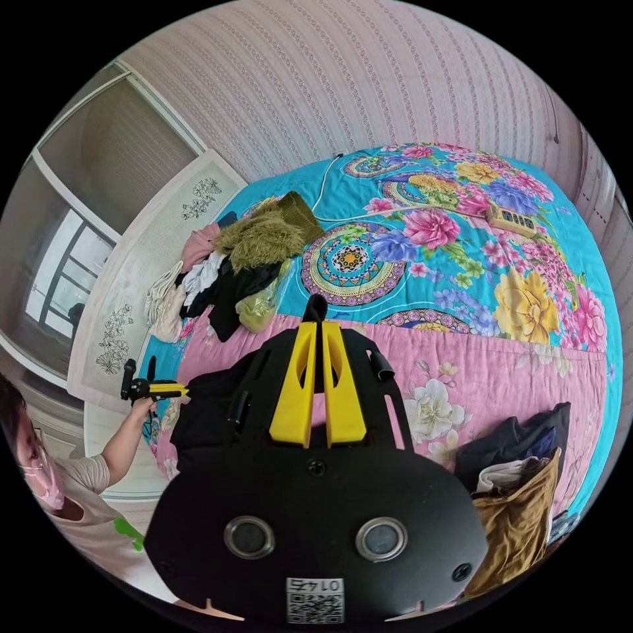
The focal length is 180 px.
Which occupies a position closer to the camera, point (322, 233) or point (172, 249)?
point (322, 233)

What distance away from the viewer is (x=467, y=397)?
0.855 feet

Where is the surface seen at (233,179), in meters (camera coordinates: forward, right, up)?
(1.056, -0.636, 1.072)

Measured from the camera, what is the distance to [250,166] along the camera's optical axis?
1020 mm

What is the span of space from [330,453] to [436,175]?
0.90 meters

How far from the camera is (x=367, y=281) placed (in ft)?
1.48

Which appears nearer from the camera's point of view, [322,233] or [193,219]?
[322,233]

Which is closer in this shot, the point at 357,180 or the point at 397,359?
the point at 397,359

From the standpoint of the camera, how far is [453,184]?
17.72 inches

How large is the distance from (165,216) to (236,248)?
81.5 centimetres

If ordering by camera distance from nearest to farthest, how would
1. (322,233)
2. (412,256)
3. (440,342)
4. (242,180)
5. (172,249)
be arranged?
(440,342), (412,256), (322,233), (172,249), (242,180)

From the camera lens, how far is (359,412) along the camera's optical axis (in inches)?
2.53

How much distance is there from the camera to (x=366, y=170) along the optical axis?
654 mm

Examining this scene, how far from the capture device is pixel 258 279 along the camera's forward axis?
1.589 ft

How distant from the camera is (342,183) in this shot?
2.164 feet

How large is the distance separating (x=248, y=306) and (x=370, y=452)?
0.46 m

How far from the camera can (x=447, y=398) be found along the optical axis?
0.906ft

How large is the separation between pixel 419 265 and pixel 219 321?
0.62 m

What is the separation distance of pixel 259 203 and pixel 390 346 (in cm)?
97.7

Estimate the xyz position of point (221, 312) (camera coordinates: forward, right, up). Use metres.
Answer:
(0.577, -0.327, 0.035)

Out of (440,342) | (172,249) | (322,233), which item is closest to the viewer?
(440,342)

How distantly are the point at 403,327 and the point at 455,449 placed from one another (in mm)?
270

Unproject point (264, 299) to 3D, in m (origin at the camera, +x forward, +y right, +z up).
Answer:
(0.460, -0.136, 0.059)
